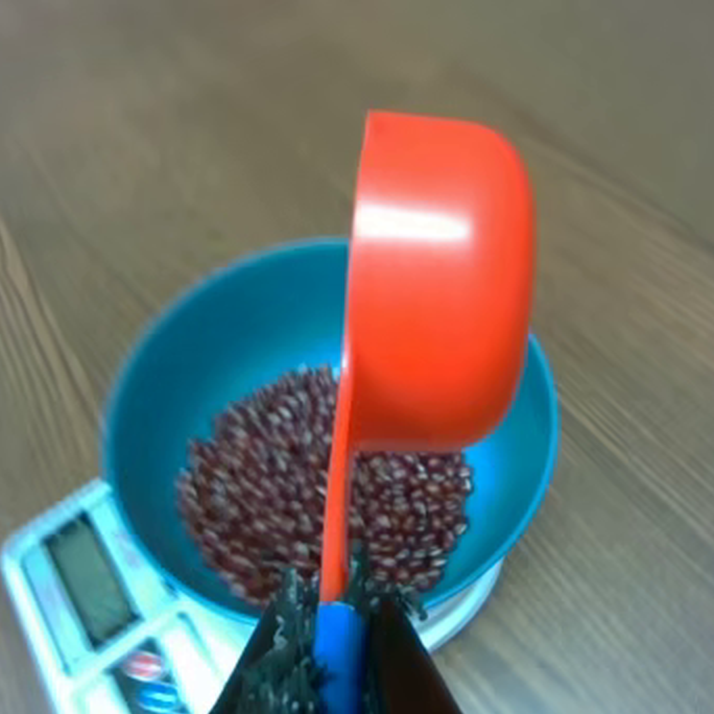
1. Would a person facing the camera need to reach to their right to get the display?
yes
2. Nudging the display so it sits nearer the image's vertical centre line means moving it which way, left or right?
right
